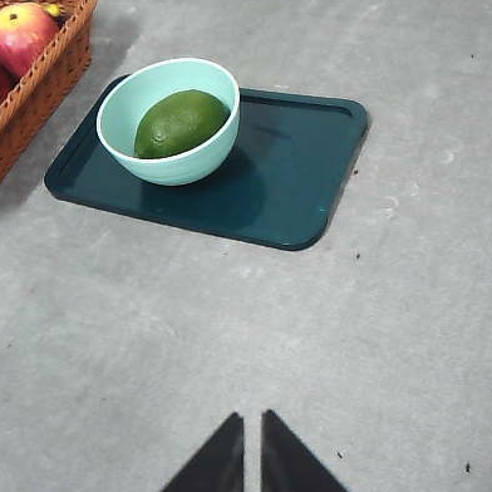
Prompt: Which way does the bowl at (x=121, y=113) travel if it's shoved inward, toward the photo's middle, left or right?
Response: right

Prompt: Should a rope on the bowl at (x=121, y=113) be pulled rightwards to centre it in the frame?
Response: yes

